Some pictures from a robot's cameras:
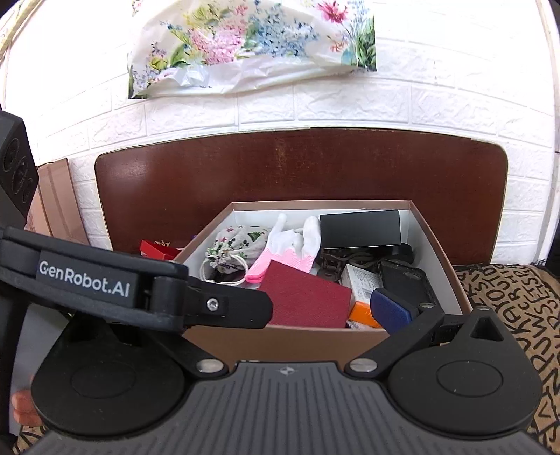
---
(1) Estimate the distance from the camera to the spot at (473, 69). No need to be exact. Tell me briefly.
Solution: Around 324 millimeters.
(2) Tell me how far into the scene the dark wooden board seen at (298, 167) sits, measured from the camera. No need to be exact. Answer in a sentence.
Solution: It's about 415 millimeters away.
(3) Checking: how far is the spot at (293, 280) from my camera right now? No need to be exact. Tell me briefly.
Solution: About 228 millimeters.
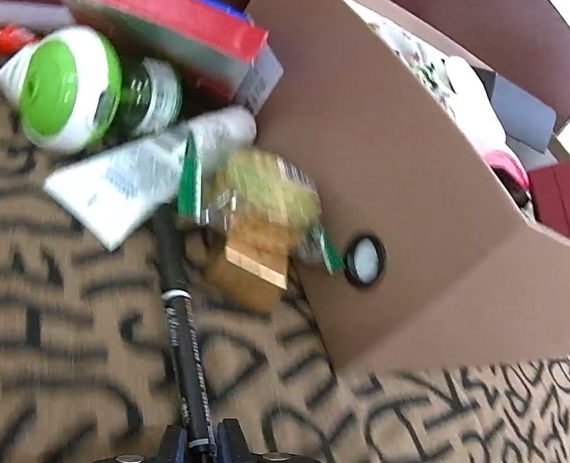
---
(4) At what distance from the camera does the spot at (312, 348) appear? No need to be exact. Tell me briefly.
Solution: Around 238 millimeters.
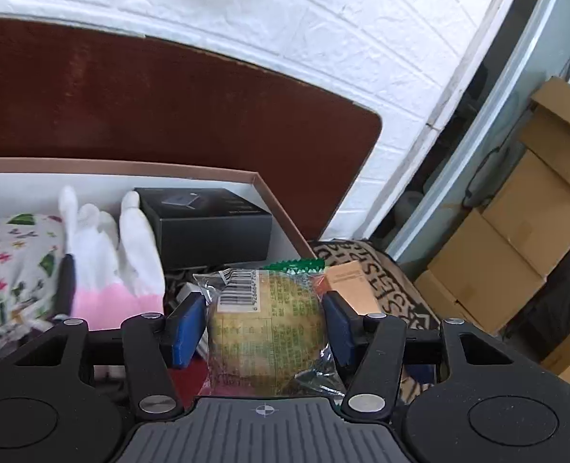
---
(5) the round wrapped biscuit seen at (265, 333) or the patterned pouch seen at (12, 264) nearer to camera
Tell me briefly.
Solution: Should be the round wrapped biscuit.
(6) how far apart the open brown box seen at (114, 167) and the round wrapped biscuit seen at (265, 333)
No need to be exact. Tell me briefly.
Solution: Around 238 millimeters, point to point.
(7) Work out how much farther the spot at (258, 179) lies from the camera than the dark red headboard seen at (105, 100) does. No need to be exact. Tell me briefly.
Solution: Close to 128 millimeters.
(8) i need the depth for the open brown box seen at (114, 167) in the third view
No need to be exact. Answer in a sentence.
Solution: I'd estimate 294 millimeters.
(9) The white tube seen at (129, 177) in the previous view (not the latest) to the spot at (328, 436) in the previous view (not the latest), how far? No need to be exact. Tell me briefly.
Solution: About 150 millimeters.
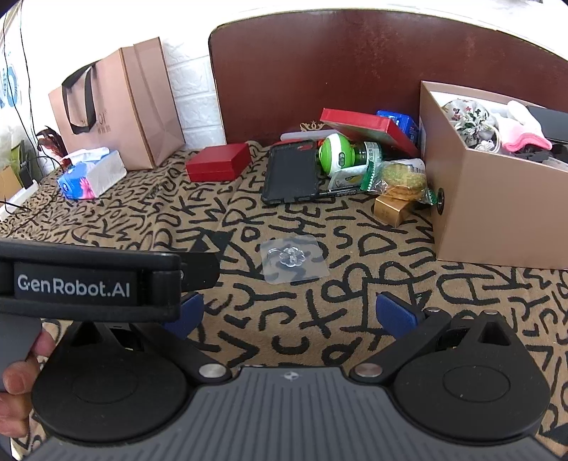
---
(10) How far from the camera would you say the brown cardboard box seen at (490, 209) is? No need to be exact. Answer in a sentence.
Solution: Its depth is about 174 millimeters.
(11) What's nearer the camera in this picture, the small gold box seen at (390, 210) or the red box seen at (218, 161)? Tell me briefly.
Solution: Going with the small gold box.
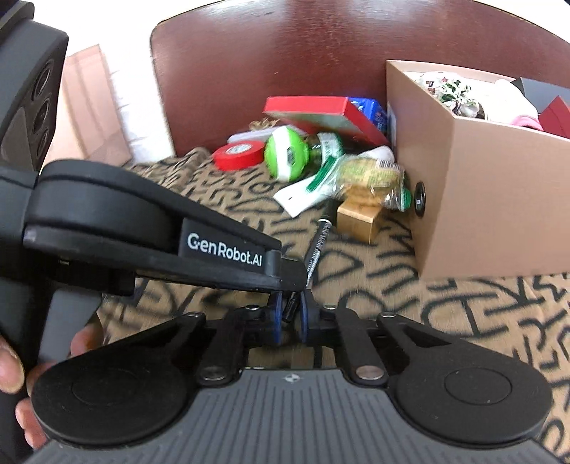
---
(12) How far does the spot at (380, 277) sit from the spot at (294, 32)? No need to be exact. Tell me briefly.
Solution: ~333 millimeters
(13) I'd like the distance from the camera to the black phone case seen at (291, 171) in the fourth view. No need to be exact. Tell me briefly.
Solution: Close to 350 millimeters.
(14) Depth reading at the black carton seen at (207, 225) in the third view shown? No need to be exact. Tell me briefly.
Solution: Somewhere near 277 millimeters.
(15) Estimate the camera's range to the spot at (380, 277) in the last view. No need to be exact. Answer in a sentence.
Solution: It's 178 millimeters away.
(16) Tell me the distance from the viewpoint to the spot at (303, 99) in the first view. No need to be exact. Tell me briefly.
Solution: Looks like 402 millimeters.
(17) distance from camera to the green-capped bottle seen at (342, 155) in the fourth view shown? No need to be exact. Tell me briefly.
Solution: Approximately 316 millimeters.
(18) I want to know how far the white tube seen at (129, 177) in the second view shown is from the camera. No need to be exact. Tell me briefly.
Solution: Around 235 millimeters.
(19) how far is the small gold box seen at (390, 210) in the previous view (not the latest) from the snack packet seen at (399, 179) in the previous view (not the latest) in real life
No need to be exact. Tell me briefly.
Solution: 35 millimeters or so.
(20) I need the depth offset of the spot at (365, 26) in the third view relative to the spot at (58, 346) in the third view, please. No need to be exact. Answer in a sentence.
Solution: Depth difference is 324 millimeters.
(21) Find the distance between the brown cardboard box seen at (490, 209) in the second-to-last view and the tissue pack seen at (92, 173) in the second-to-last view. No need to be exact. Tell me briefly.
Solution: Approximately 585 millimeters.
